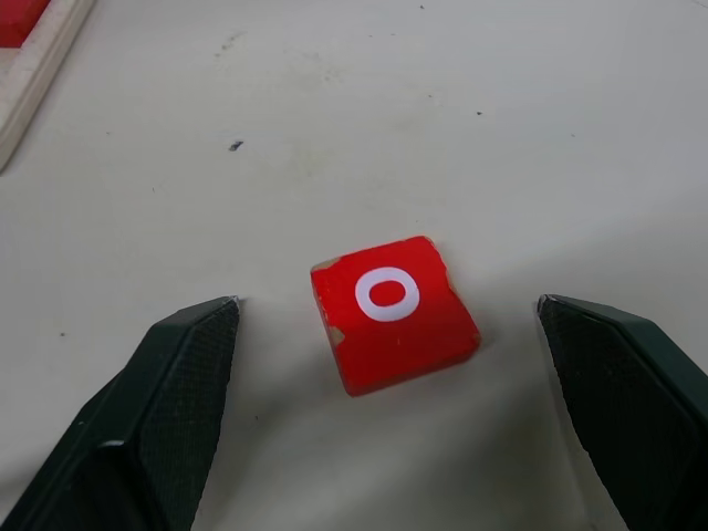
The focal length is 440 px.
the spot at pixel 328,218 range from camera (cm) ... 12.2
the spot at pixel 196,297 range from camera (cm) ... 10.8
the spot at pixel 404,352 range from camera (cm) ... 9.2
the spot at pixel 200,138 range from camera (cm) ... 13.7
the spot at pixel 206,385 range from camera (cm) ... 7.7
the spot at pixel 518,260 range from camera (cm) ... 11.3
